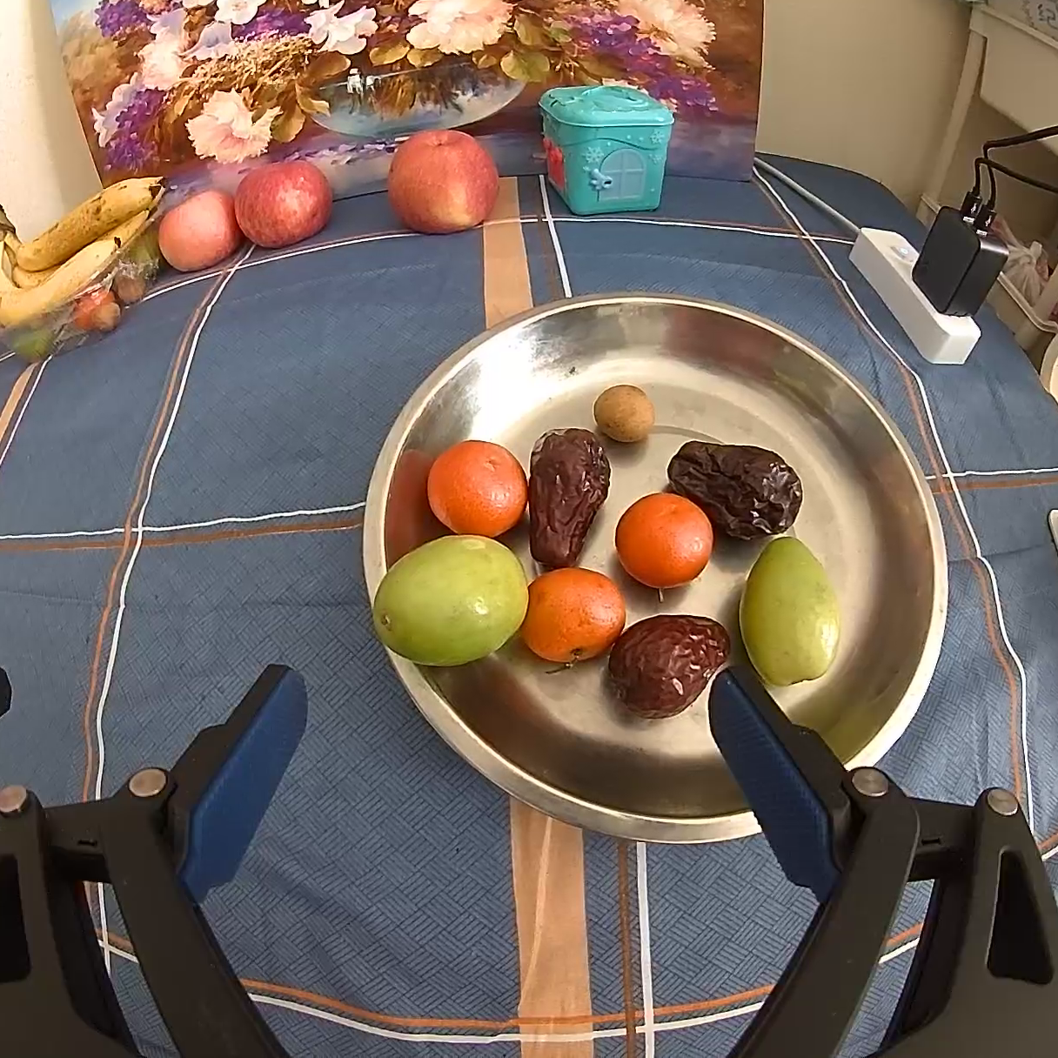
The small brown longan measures 0.03m across.
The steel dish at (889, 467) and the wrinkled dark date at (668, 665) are 0.14m apart.
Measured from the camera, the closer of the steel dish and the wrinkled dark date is the wrinkled dark date.
